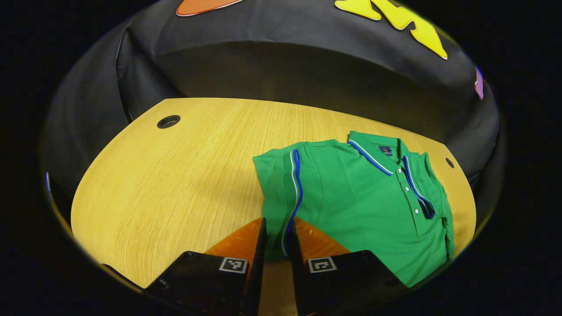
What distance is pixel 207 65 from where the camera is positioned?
7.20 inches

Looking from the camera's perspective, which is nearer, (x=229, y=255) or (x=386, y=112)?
(x=229, y=255)

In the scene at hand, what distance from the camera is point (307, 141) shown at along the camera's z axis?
20.6 centimetres

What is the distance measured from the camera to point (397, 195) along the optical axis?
0.486ft

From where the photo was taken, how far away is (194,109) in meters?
0.24

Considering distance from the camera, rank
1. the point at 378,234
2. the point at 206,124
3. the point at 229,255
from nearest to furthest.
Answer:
the point at 229,255 < the point at 378,234 < the point at 206,124

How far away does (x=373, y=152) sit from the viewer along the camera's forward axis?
0.641 feet

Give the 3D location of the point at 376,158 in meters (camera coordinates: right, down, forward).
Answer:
(0.155, -0.002, 0.188)

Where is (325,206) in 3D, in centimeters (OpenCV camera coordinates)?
(5.0, 6.1, 14.5)

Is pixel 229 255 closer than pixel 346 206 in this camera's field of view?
Yes

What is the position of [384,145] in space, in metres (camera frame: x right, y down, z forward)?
(0.206, -0.030, 0.221)

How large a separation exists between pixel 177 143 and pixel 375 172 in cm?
31.4

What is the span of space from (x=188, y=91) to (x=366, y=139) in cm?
39.3

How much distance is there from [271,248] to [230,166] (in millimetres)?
119

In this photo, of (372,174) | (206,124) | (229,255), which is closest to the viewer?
(229,255)

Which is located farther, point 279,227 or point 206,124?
point 206,124

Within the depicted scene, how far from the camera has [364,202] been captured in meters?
0.15

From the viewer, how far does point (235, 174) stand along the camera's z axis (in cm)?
16.3

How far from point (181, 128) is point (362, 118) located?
382 millimetres

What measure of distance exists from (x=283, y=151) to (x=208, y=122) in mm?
148

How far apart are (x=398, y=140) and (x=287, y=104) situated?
27.0cm

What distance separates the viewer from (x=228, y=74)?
0.676 ft

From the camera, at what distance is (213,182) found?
0.15 m
